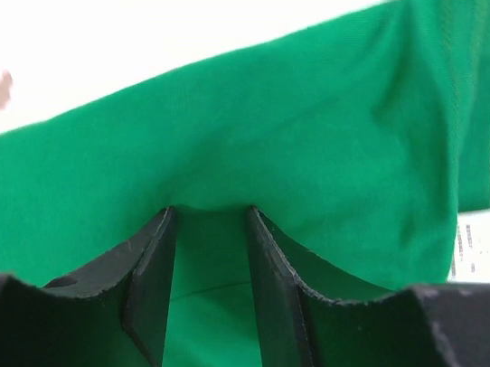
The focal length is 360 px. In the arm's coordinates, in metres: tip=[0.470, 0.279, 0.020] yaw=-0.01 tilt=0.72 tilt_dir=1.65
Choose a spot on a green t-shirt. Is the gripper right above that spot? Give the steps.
Green t-shirt: pixel (347, 126)
Spot straight below the gripper: (210, 215)
Offset right in the picture ≈ 0.054 m
Offset up in the picture ≈ 0.038 m
Picture right, in the arm's axes = (cos(yaw), sin(yaw)) = (cos(-0.01), sin(-0.01)) = (1.000, -0.010)
Picture up, in the arm's axes = (-sin(yaw), cos(yaw)) = (0.010, 1.000)
Move = offset right × picture right + offset up × picture up = 0.054 × (1.000, -0.010) + 0.038 × (0.010, 1.000) = (0.054, 0.037) m
Target = tip + move = (0.470, 0.279) + (0.054, 0.037) = (0.524, 0.316) m
Length of the move = √(0.054² + 0.037²) = 0.065 m
Lined up (within 0.02 m)? 0.065 ≥ 0.02, so no
